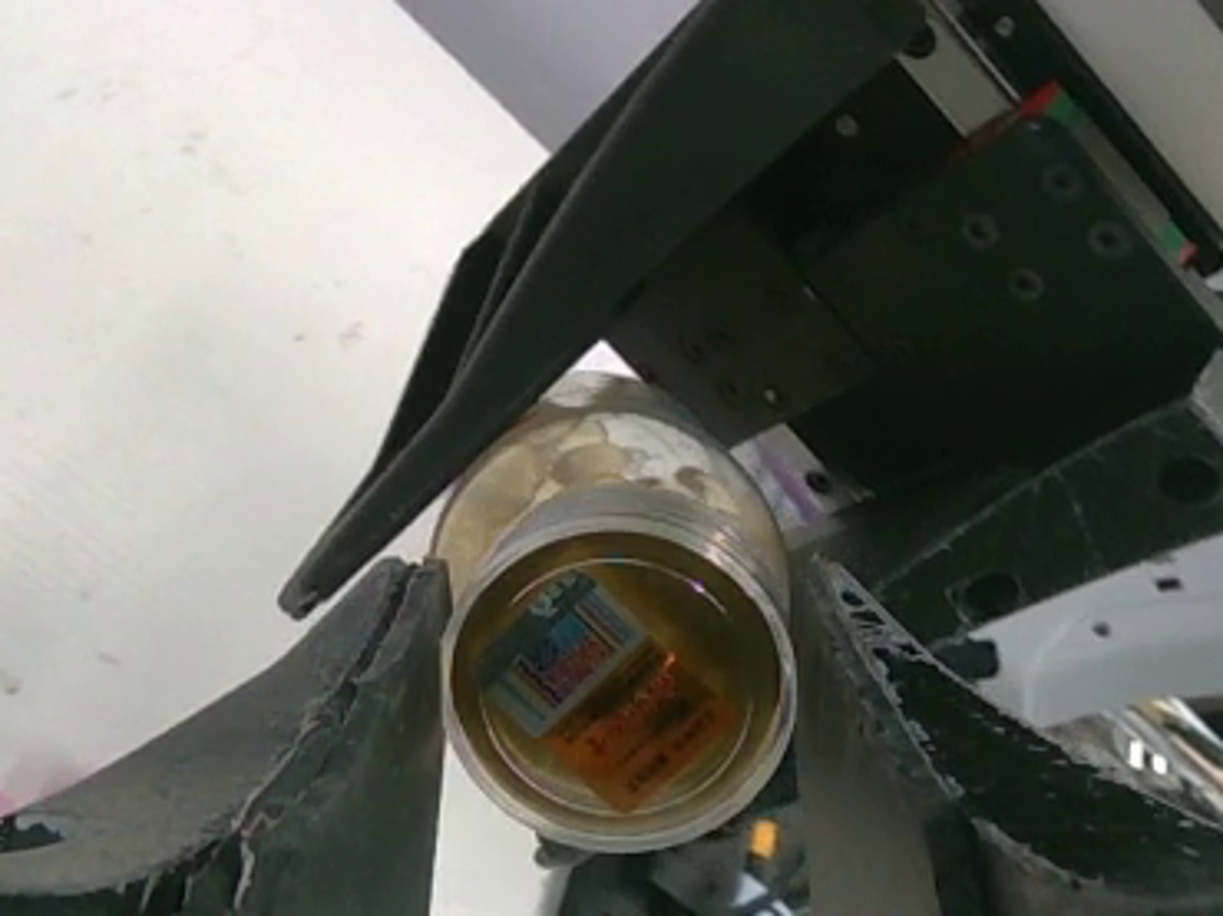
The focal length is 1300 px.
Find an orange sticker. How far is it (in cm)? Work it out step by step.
Position in the image: (629, 752)
Edge pixels: (586, 778), (706, 685)
Size in pixels = √((706 − 586)² + (778 − 685)²) = 152 px
True size ≈ 1.7 cm
Depth = focal length × true size ÷ size in pixels = 1300 × 1.7 ÷ 152 = 14.5 cm
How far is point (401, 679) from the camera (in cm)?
10.6
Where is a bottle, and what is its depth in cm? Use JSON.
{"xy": [619, 649], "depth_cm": 13.9}
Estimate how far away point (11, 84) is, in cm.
45.1
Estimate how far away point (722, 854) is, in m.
0.500
